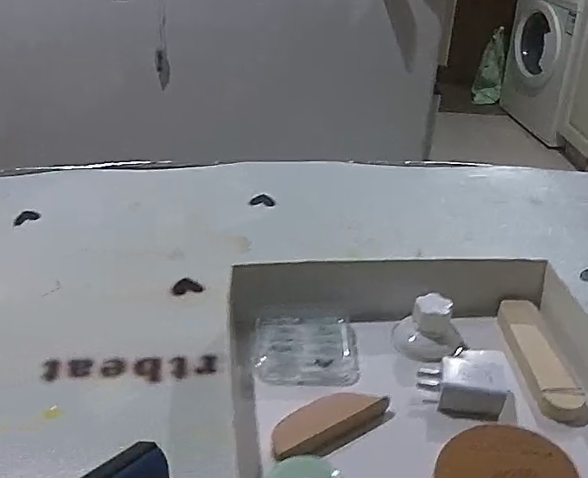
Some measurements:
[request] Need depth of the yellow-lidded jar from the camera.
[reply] I can't see the yellow-lidded jar here.
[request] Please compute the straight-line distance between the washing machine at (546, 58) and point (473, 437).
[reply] 283.1 cm.
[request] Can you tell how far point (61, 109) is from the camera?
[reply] 130.7 cm.
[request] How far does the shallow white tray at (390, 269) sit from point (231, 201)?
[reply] 24.0 cm.
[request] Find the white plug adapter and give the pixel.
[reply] (472, 383)
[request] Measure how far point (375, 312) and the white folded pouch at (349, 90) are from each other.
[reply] The camera can't see the white folded pouch from here.
